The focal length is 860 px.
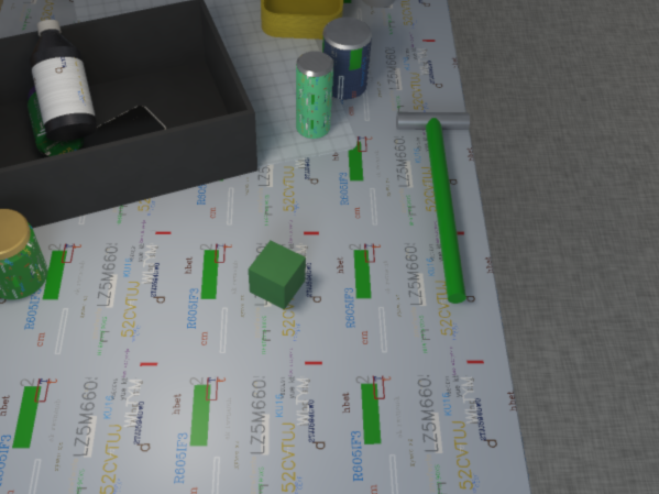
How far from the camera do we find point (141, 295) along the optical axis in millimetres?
1136

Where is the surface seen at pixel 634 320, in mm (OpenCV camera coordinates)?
(679, 164, 1921)

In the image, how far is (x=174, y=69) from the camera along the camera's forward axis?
138.9 cm

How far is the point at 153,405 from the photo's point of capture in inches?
41.08

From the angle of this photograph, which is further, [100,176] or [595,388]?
[595,388]

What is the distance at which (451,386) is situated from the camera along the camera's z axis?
1.073 meters

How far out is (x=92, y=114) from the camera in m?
1.173

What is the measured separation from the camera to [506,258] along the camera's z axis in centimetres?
201.1

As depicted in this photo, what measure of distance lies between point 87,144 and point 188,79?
0.203 m

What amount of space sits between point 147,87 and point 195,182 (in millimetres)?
221

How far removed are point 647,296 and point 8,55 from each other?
1.437 metres

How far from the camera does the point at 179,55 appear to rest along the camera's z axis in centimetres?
137.7

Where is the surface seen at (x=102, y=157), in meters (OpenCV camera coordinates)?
(-0.299, -0.118, 1.138)

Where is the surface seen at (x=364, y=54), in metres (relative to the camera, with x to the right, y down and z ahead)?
(0.053, -0.291, 1.301)

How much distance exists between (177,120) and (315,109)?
0.221m

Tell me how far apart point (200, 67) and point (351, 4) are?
0.303 m

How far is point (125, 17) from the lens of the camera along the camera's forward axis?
1.284 metres

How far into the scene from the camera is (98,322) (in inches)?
43.65

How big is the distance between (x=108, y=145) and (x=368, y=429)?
0.495 meters
